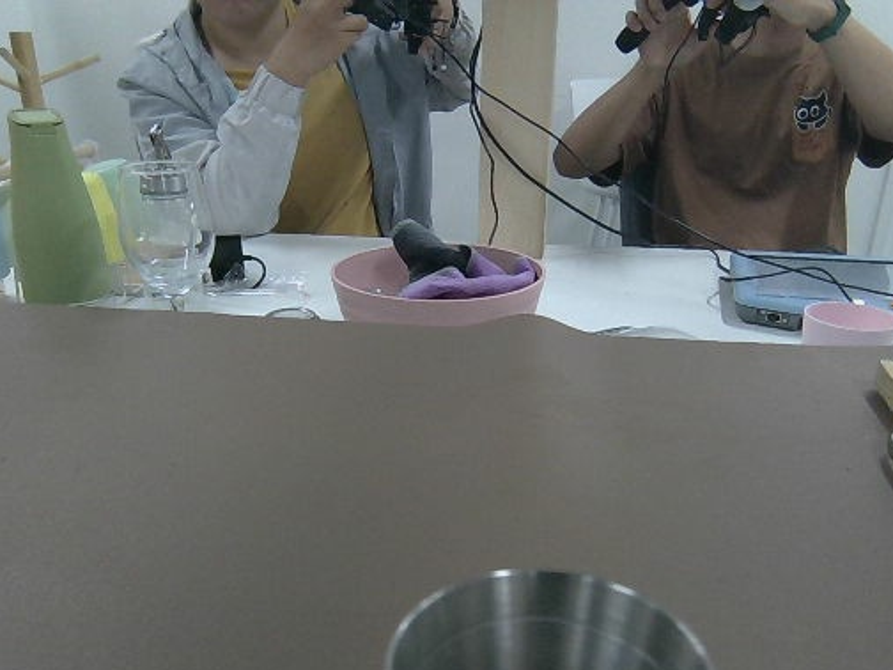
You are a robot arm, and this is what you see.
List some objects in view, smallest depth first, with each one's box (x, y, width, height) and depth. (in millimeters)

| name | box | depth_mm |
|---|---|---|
| green vase | [9, 110, 103, 193] | 678 |
| clear wine glass | [117, 160, 97, 150] | 697 |
| purple cloth | [399, 250, 136, 50] | 738 |

